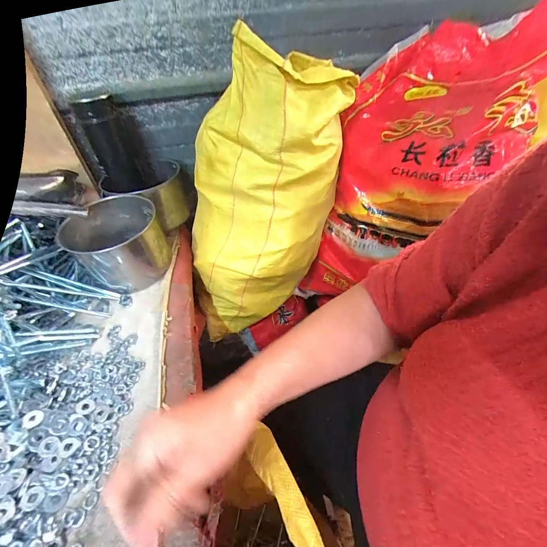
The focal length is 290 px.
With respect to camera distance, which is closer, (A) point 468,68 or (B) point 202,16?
(B) point 202,16

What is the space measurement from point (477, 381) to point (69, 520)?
353 millimetres

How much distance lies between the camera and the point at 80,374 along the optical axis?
354 millimetres

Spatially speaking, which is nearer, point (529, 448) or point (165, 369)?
point (529, 448)

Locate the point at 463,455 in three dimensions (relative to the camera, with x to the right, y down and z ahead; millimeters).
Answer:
(117, 112, 178)

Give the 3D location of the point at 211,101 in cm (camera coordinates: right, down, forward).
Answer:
(-10.5, -29.2, 49.5)

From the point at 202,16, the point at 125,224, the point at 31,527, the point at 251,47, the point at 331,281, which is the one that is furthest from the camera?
the point at 331,281

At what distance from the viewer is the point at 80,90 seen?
0.445 m

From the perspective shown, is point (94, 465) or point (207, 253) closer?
point (94, 465)

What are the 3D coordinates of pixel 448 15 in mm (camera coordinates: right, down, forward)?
(330, -486, 549)

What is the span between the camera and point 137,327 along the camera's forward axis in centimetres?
40.6

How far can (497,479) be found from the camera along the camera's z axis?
160mm

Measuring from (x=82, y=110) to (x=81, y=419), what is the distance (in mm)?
397

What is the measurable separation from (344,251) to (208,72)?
1.223 ft

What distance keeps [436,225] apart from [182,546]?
1.602ft

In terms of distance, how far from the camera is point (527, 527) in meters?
0.146

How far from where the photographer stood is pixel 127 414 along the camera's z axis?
324 millimetres

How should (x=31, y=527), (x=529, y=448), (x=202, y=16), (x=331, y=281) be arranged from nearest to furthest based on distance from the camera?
(x=529, y=448) → (x=31, y=527) → (x=202, y=16) → (x=331, y=281)

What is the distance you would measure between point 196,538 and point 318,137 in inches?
18.45

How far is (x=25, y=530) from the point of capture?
0.251 metres

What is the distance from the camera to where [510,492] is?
0.155 m

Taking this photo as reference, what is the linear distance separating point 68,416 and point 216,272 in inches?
10.97

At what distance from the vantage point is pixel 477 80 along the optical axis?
48.7 centimetres
